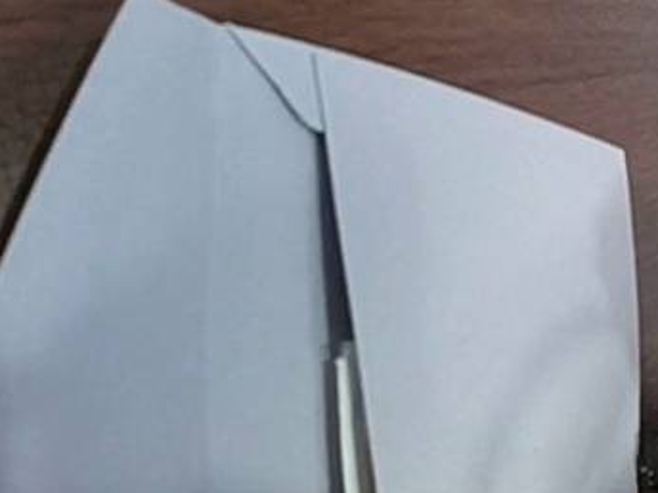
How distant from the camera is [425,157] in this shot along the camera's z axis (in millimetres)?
113

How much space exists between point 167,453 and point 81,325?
0.02 metres

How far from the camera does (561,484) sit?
120mm

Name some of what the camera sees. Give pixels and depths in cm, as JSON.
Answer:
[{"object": "envelope", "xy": [490, 337], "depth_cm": 11.5}]

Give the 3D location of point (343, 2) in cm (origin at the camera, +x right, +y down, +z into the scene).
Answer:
(0.2, -4.4, 11.2)

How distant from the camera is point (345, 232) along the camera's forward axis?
0.10 metres

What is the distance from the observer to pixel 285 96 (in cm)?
10.0

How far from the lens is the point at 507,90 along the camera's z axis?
0.13m

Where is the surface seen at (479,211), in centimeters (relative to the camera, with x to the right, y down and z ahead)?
(2.8, -0.7, 11.8)

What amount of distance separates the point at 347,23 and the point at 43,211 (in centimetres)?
6.3

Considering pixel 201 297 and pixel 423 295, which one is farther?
pixel 423 295

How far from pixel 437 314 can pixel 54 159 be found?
0.07 meters

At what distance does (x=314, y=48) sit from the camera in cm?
10.6

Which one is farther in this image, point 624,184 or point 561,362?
point 624,184

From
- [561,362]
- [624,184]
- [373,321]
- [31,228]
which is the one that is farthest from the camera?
[624,184]

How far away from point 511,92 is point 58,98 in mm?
92

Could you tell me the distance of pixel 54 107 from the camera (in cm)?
8.3

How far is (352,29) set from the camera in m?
0.11
